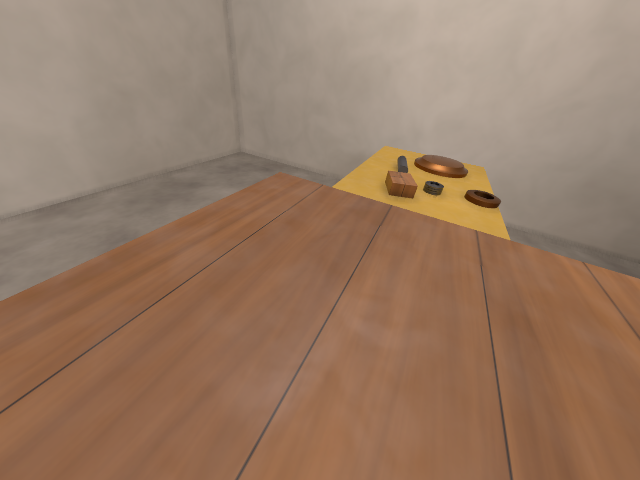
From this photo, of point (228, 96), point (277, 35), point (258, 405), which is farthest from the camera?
point (228, 96)

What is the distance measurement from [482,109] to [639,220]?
1.411 m

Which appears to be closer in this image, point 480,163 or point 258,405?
point 258,405

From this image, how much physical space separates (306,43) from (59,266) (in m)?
2.477

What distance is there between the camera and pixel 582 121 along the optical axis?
5.168 ft

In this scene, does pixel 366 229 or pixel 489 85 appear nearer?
pixel 366 229

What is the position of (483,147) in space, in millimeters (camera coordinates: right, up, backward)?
(1357, 768, -1887)

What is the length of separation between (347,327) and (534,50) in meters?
2.358

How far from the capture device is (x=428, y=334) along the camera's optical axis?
0.176 metres

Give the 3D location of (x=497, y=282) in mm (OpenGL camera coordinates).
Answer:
(183, -44, -234)

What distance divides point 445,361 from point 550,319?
4.87 inches

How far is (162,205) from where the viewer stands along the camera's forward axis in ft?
5.812

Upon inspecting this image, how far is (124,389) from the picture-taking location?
128 mm

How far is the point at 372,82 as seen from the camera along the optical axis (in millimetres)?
2010

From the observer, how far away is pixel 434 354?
0.537ft

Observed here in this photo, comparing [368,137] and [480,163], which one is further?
[368,137]

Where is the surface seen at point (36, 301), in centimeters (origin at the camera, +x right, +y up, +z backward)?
(-20.5, -4.5, -16.5)

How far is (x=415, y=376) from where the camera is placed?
5.90 inches

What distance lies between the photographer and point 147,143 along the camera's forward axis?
6.665 feet

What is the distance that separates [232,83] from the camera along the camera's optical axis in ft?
8.491

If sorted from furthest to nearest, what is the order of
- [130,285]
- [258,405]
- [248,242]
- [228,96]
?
[228,96]
[248,242]
[130,285]
[258,405]

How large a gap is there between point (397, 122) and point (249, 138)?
1.813 metres

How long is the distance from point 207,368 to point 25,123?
2296 millimetres
